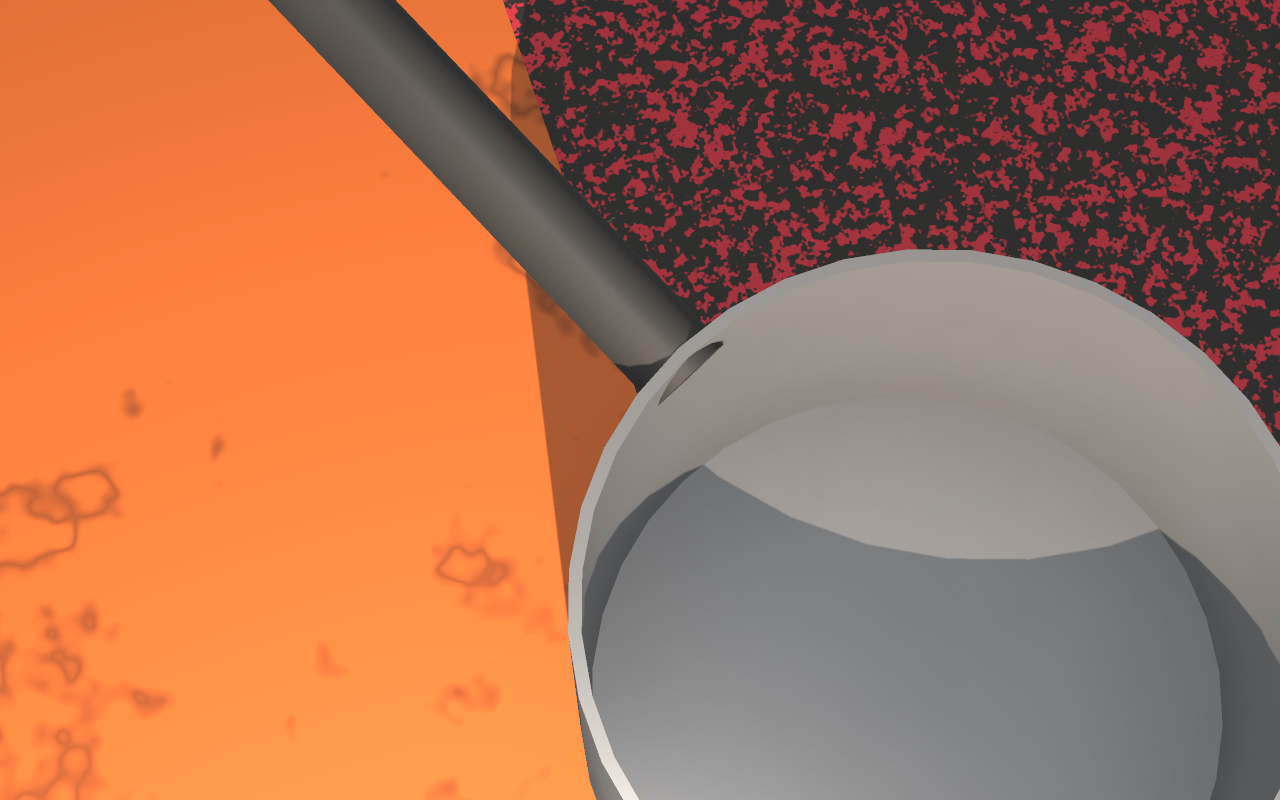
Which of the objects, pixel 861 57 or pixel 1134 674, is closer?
pixel 1134 674

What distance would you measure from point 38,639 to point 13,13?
0.18 meters

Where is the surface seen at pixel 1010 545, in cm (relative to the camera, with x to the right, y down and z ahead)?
(9.5, 3.7, 75.0)

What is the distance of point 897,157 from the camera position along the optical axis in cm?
78.9

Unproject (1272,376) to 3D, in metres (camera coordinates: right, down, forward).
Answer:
(0.166, -0.006, 0.771)

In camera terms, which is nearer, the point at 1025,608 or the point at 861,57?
the point at 1025,608

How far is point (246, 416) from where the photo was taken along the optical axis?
0.76 meters

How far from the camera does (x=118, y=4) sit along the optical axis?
0.80 meters

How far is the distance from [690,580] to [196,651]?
0.415 ft

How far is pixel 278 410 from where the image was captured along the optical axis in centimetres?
76.3

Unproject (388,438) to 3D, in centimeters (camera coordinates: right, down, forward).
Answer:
(-6.5, 1.0, 76.1)

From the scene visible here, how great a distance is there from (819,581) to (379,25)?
18.4 cm

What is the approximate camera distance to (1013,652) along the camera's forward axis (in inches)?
29.19

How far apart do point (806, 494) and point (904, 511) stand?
0.084ft

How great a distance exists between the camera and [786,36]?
79.9cm

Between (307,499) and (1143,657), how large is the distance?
21.7 centimetres

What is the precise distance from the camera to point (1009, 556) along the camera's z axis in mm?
749

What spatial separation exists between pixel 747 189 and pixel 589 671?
149 mm

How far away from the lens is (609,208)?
782 mm

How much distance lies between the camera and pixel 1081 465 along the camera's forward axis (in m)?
0.76
